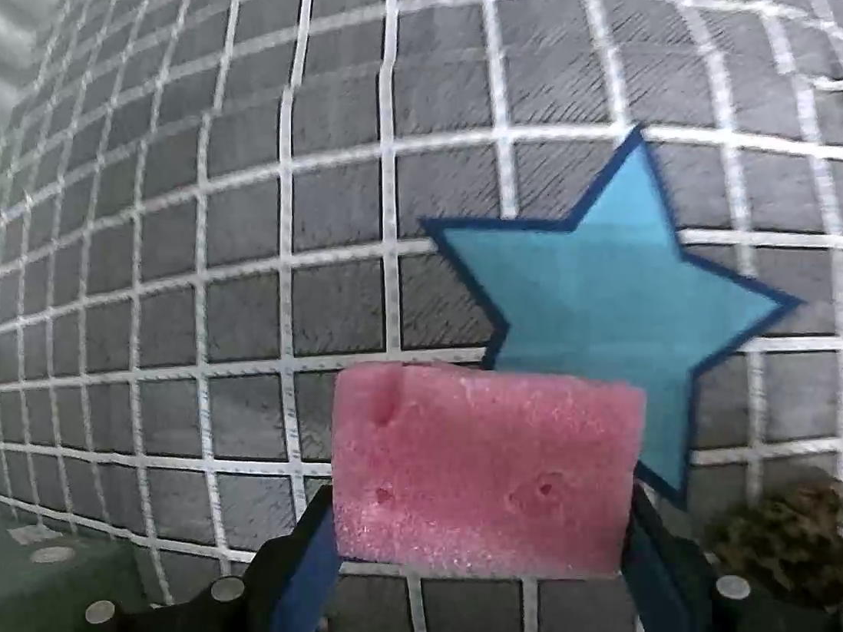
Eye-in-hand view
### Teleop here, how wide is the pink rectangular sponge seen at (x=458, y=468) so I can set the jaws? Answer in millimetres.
43 millimetres wide.

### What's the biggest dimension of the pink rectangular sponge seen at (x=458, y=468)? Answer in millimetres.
Approximately 65 millimetres.

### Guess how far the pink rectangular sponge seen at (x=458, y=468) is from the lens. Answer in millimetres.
Its depth is about 97 millimetres.

